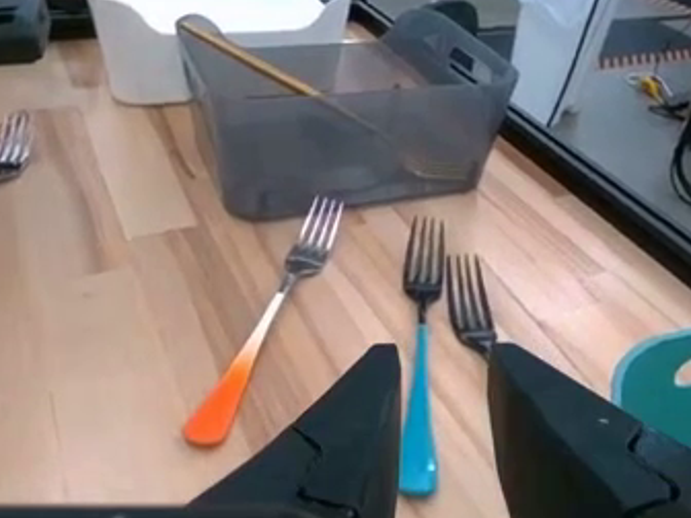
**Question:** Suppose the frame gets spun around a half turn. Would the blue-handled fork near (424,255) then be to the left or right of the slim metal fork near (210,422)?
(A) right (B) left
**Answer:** B

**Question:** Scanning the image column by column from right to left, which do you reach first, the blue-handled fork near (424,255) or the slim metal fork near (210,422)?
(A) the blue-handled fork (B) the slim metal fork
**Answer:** A

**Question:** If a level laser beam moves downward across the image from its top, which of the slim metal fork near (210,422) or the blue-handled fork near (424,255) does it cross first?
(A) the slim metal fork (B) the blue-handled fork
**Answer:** B

